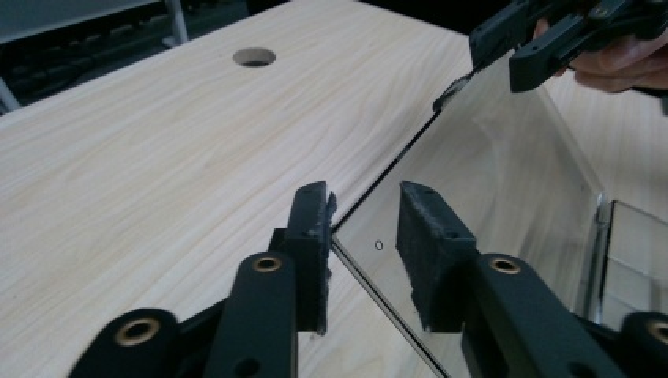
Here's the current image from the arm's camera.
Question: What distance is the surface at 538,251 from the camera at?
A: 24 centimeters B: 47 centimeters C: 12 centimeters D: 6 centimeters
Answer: A

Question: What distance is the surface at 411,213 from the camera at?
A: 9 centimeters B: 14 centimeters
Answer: A

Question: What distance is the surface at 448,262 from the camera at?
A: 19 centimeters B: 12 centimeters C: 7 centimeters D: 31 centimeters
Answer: C

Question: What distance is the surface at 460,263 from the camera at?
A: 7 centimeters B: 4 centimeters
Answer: A

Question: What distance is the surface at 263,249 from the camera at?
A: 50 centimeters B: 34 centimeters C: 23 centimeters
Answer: C

